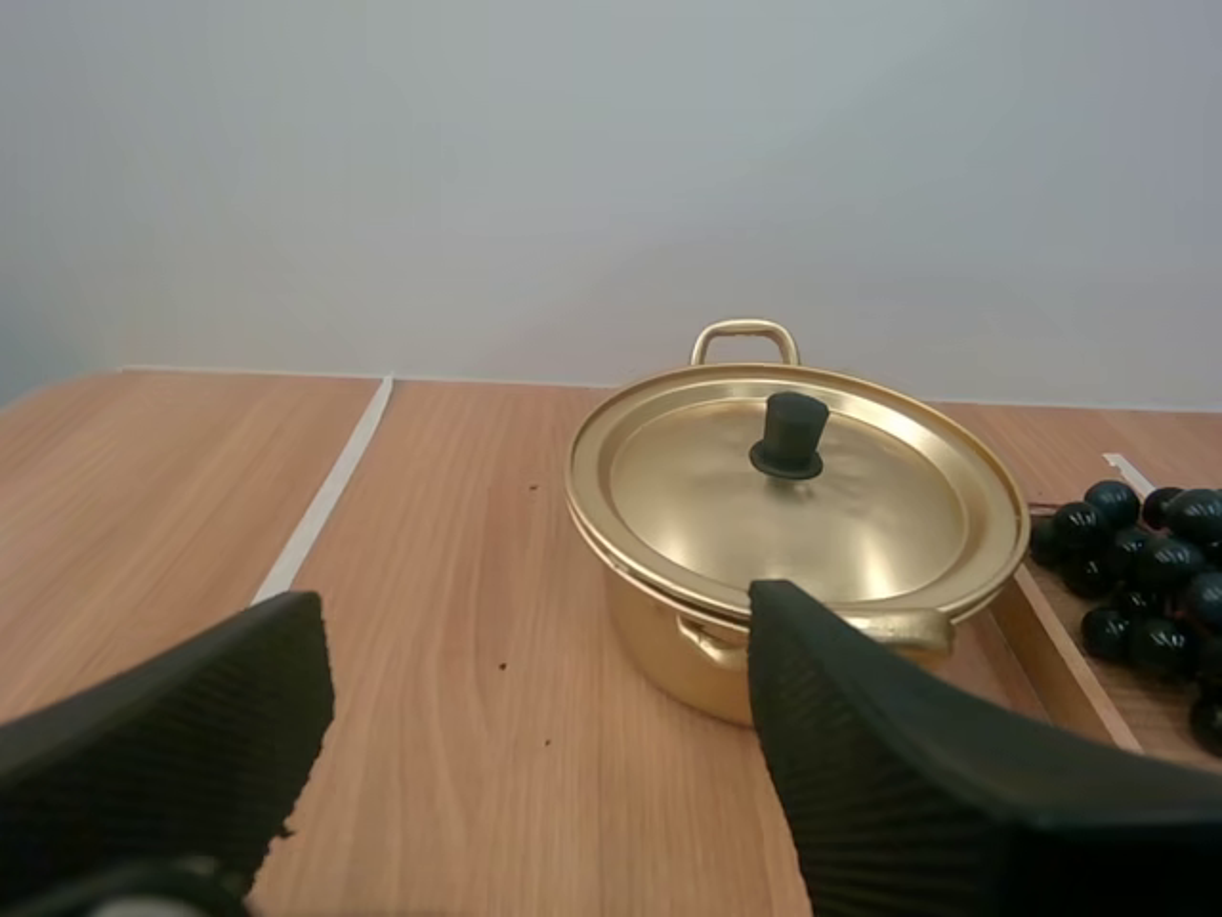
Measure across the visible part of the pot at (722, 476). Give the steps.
Physical size ≈ 16.7 cm
Opposite edges: (621, 639), (937, 412)
Size in pixels = √((937 − 621)² + (639 − 412)²) = 389 px
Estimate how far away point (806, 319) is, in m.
0.47
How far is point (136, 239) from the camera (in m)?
0.45
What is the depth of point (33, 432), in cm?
42.2
